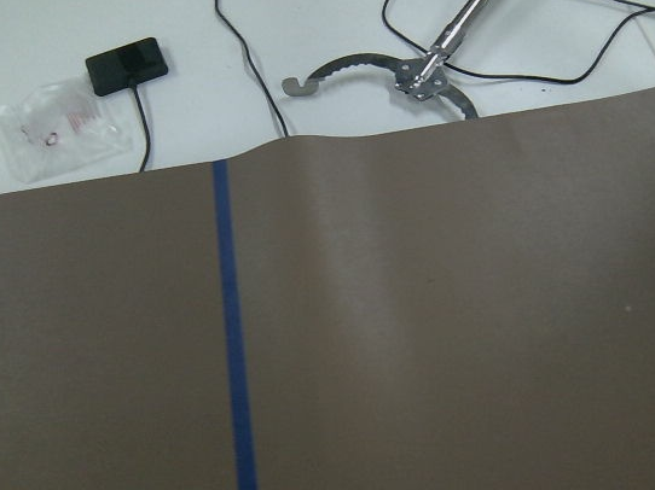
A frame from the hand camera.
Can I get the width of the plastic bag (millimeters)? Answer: 100 millimetres.
